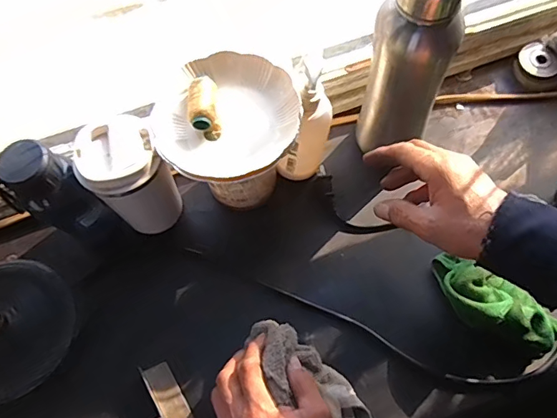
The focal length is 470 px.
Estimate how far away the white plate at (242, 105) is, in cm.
47.7
